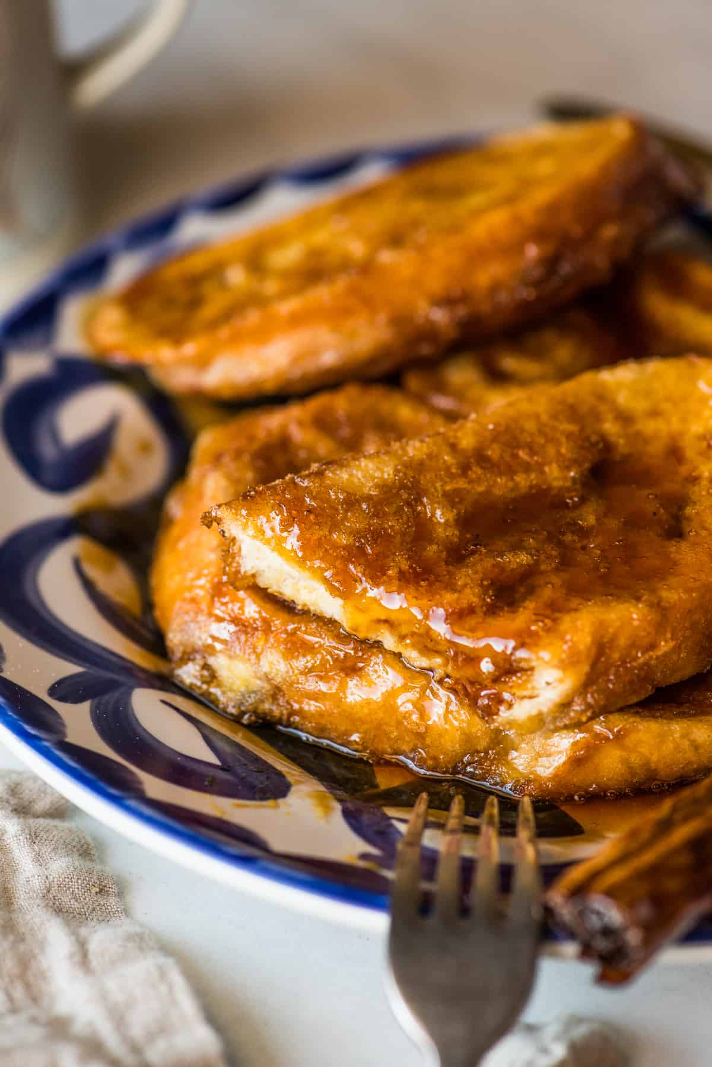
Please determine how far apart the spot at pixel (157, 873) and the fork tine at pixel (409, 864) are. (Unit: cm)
6.4 centimeters

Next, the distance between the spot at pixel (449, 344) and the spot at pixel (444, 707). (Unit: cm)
11.5 centimeters

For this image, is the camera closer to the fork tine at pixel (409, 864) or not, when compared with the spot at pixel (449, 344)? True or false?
true

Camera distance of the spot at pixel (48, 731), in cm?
33.4 centimeters

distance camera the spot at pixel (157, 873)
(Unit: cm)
34.7 centimeters

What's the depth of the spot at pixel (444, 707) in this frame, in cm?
34.3 centimeters

